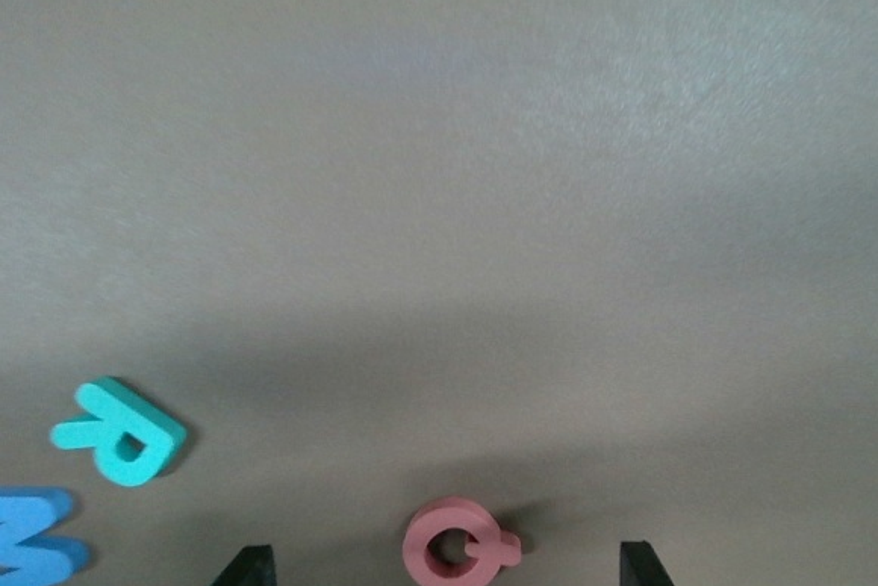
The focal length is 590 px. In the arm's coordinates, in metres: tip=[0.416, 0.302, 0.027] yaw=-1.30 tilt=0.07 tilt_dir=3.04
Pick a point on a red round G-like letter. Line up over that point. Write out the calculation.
Red round G-like letter: pixel (459, 545)
Where the gripper would land: (455, 507)
Offset right in the picture ≈ 0.000 m
Offset up in the picture ≈ -0.018 m
Picture right, in the arm's axes = (cos(yaw), sin(yaw)) = (cos(-1.30), sin(-1.30)) = (0.267, -0.964)
Picture up, in the arm's axes = (-sin(yaw), cos(yaw)) = (0.964, 0.267)
Move = offset right × picture right + offset up × picture up = 0.000 × (0.267, -0.964) + (-0.018) × (0.964, 0.267) = (-0.017, -0.005) m
New position = tip + move = (0.416, 0.302) + (-0.017, -0.005) = (0.399, 0.297) m
Length of the move = √((-0.017)² + (-0.005)²) = 0.018 m
Lined up before the move (within 0.02 m)? 0.018 < 0.02, so yes
